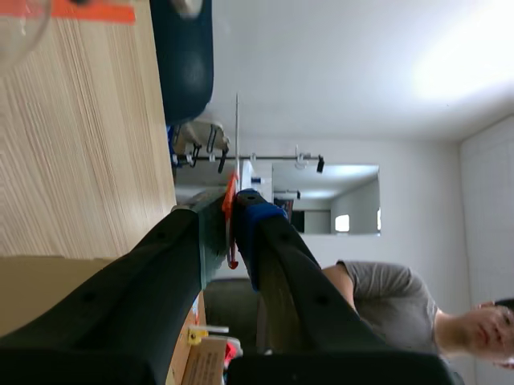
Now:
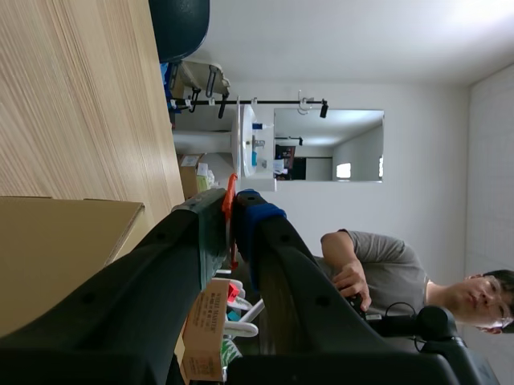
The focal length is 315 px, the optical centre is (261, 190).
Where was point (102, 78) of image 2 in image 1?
[114, 142]
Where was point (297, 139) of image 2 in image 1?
[295, 192]
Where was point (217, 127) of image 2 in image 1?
[216, 182]
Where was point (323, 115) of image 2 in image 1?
[320, 170]
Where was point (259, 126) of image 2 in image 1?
[258, 180]
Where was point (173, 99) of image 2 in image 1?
[175, 154]
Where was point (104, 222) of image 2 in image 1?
hidden
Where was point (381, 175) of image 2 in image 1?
[379, 228]
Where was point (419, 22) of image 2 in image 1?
[406, 86]
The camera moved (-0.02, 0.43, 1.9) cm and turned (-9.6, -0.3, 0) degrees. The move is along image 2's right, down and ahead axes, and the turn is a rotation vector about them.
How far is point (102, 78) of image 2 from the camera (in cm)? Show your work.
Same point in image 1: (114, 142)
Lens distortion: small
With the camera's turn undone = (114, 142) rotated by (9.6, 0.3, 0) degrees = (110, 86)
Disparity in x = 110 - 102 = 8 px, too small to triangulate
Estimated depth: about 32.5 cm
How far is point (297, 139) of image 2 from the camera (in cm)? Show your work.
Same point in image 1: (295, 192)
Lens distortion: small
With the camera's turn undone = (295, 192) rotated by (9.6, 0.3, 0) degrees = (297, 139)
Disparity in x = 297 - 297 = 0 px, too small to triangulate
Estimated depth: about 294.7 cm
